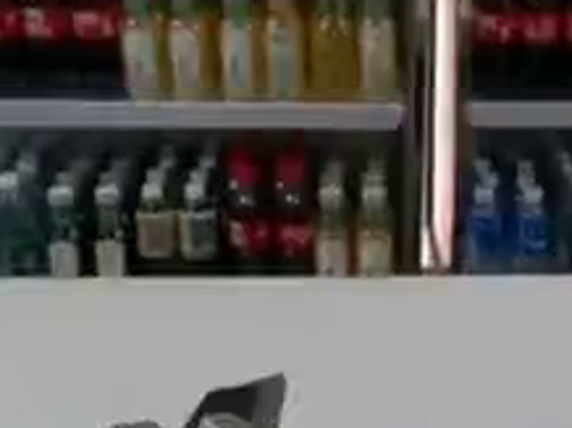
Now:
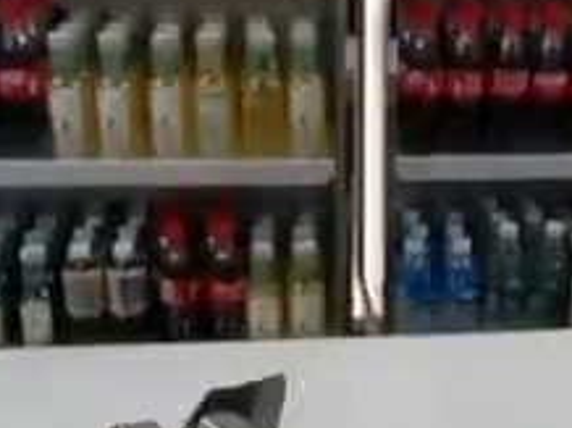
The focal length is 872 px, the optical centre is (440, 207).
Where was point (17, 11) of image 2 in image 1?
out of view
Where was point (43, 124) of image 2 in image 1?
[117, 66]
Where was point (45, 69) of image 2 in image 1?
[119, 10]
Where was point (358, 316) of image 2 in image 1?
[425, 262]
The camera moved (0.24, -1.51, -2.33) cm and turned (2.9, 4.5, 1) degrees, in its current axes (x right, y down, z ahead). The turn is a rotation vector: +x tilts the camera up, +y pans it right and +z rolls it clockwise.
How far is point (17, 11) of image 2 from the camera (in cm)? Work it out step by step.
Same point in image 1: out of view, so can't triangulate
Depth by eye ≈ 129.6 cm
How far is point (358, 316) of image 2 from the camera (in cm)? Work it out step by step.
Same point in image 1: (425, 262)
Lens distortion: small
With the camera's turn undone = (425, 262) rotated by (-2.9, -4.5, -1) degrees = (357, 308)
Shift in y = 308 - 316 = -8 px, too small to triangulate
Depth by eye ≈ 139.4 cm
